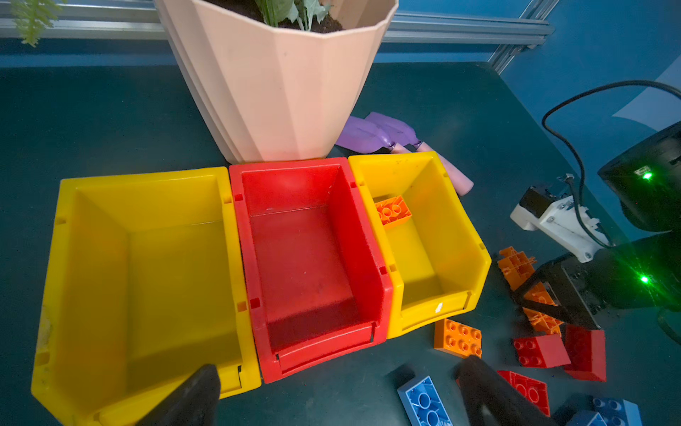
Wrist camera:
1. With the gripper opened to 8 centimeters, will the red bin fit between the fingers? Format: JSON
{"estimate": false}
